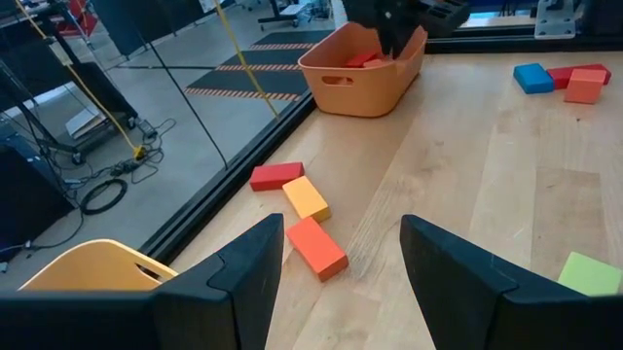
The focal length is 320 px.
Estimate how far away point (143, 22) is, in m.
4.224
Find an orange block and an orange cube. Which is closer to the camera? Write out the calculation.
Orange block: at (325, 257), depth ≈ 26.5 cm
Orange cube: at (587, 81), depth ≈ 35.4 cm
Depths: 26.5 < 35.4
Answer: orange block
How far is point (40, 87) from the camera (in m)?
2.222
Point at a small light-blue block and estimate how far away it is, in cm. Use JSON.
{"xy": [535, 81], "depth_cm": 40.0}
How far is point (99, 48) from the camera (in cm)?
397.4
